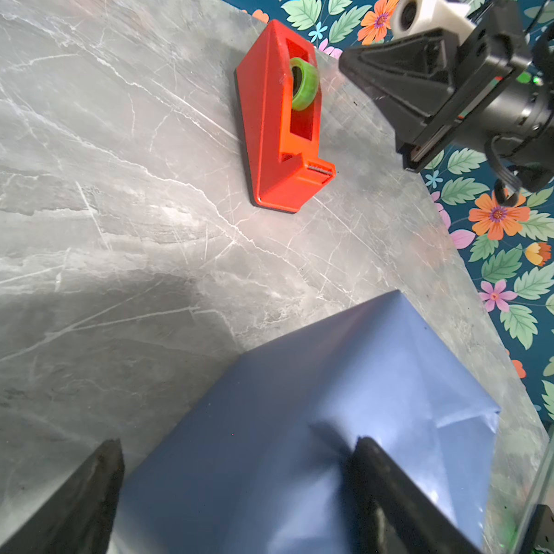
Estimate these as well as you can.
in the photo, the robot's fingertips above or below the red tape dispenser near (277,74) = Below.
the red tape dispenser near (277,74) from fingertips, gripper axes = Right by 1.7 inches; up by 4.8 inches; forward by 11.7 inches.
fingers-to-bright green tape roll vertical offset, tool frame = Up by 4.9 inches.
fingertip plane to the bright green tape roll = 11.7 inches.
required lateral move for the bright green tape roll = Right.
